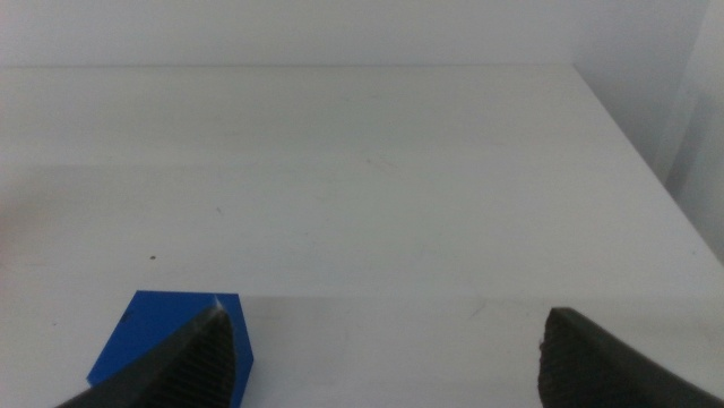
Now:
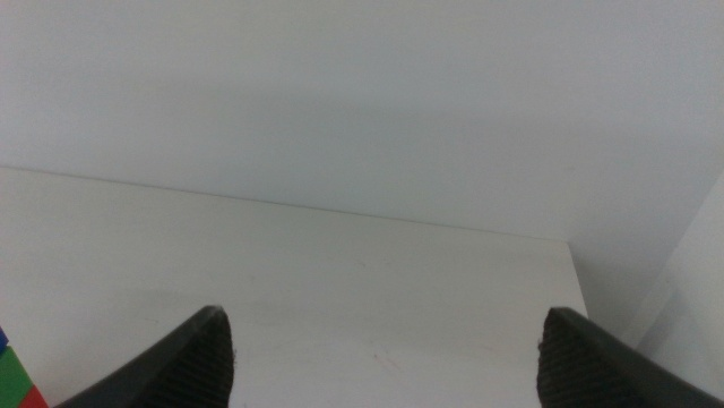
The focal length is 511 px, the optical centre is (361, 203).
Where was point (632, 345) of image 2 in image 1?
[660, 185]
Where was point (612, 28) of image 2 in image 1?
out of view
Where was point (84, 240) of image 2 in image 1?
[32, 108]
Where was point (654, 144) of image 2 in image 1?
out of view
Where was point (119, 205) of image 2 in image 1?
[71, 81]
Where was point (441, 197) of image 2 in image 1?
[429, 27]
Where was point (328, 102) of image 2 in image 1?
out of view
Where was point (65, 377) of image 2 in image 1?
[10, 209]
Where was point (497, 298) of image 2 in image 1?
[506, 105]
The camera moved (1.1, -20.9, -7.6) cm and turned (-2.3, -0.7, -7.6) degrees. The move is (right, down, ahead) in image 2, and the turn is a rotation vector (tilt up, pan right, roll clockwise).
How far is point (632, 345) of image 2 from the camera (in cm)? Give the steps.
Same point in image 1: (660, 185)
Lens distortion: small
With the camera's turn undone = (660, 185) rotated by (2.3, 0.7, 7.6) degrees = (670, 205)
Disparity in y = 205 − 345 = -140 px
Pixels from centre = 205 − 203 = 2 px
Depth = (focal length × move down − pixels from centre × move ahead) / disparity = (511 × (-20.9) − 2 × (-7.6)) / (-140) = (-10679.9 − (-15.2)) / (-140) = -10664.7 / (-140) = 76.2 cm
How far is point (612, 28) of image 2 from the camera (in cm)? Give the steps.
Same point in image 1: out of view, so can't triangulate
Estimated depth ≈ 52.2 cm
